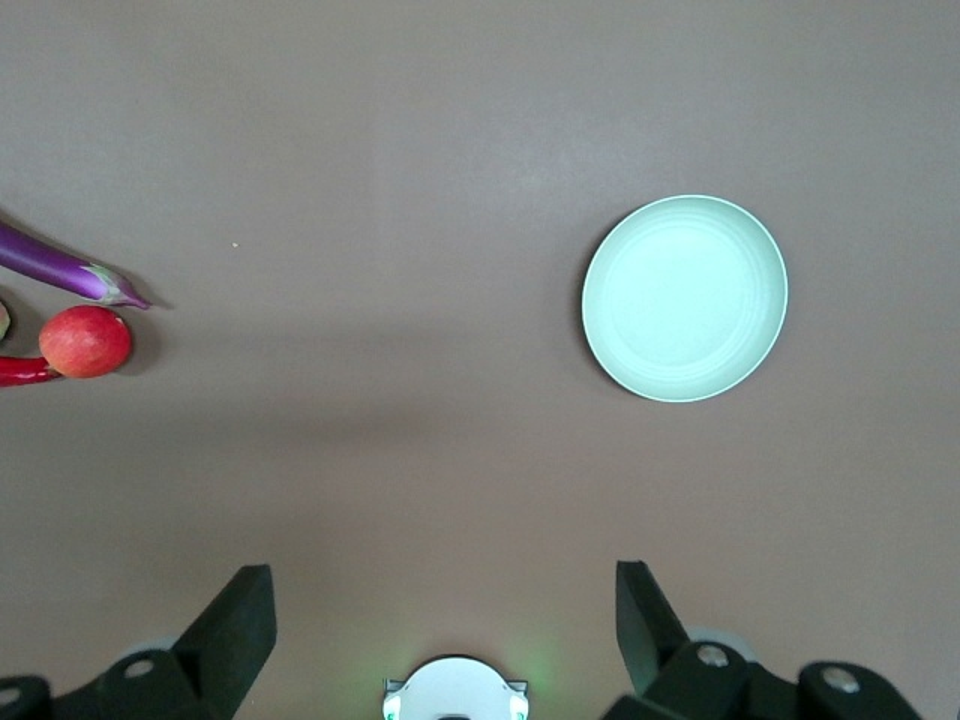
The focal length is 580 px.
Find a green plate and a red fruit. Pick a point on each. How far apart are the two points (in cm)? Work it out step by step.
Green plate: pixel (684, 285), depth ~ 64.1 cm
Red fruit: pixel (84, 341), depth ~ 58.7 cm
Gap in the image plane ~ 63.3 cm
Depth gap = 64.1 - 58.7 = 5.4 cm
Distance = sqrt(gap in the image plane**2 + depth gap**2) = sqrt(63.3**2 + 5.4**2) = 63.5 cm
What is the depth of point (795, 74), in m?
0.597
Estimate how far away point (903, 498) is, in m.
0.704
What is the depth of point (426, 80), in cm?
59.5
